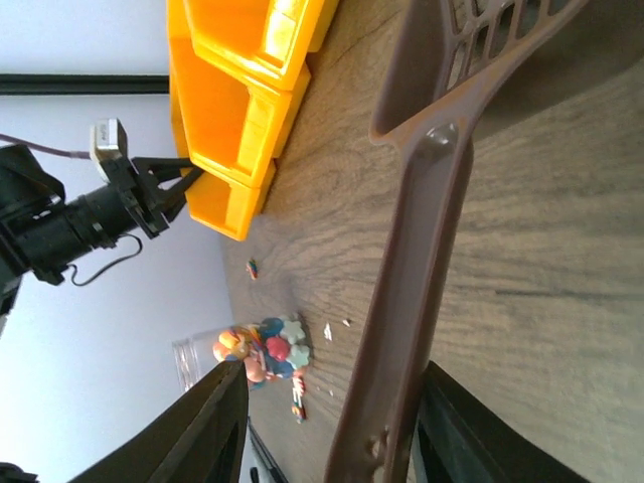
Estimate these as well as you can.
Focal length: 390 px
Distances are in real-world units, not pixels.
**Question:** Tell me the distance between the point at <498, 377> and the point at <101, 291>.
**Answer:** 0.781 m.

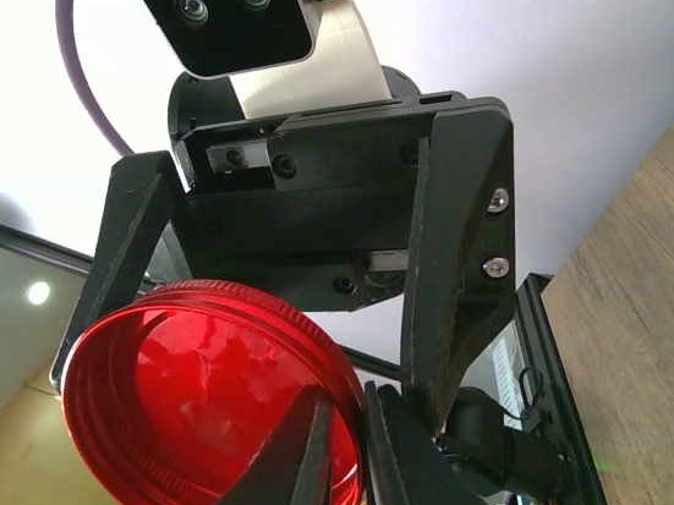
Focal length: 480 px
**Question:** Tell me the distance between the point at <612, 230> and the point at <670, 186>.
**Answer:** 0.087 m.

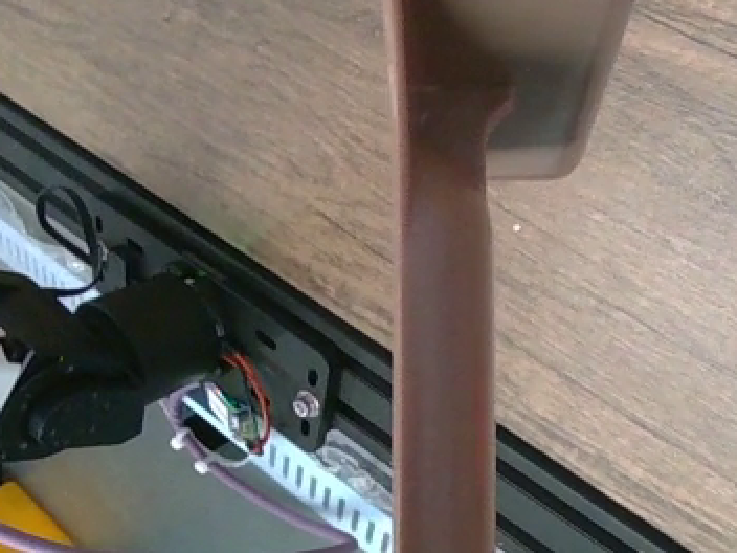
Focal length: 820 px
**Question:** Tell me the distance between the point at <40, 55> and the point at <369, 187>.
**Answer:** 0.253 m.

